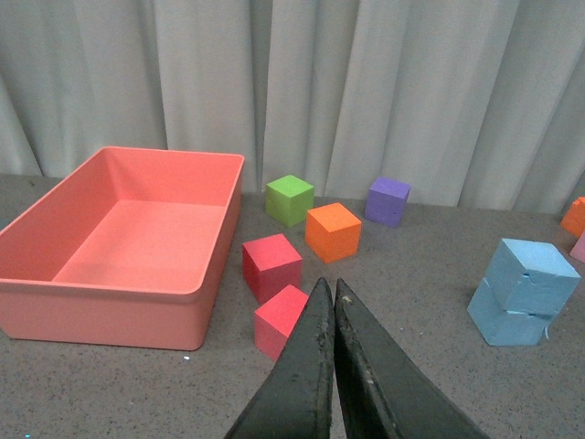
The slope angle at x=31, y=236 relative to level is 89°.
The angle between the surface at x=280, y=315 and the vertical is 89°.
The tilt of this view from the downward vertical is 58°.
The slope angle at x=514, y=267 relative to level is 87°.
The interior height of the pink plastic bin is 10.0 cm.
